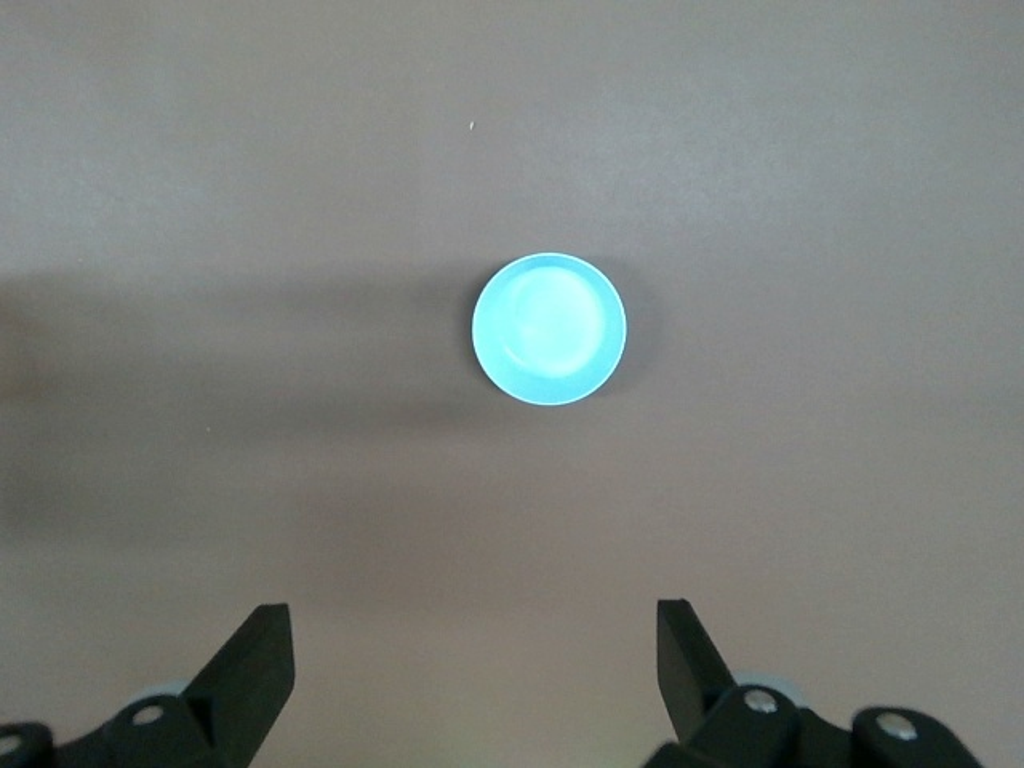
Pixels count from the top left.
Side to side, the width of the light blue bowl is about 12.1 centimeters.
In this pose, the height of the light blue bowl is 2.4 centimeters.
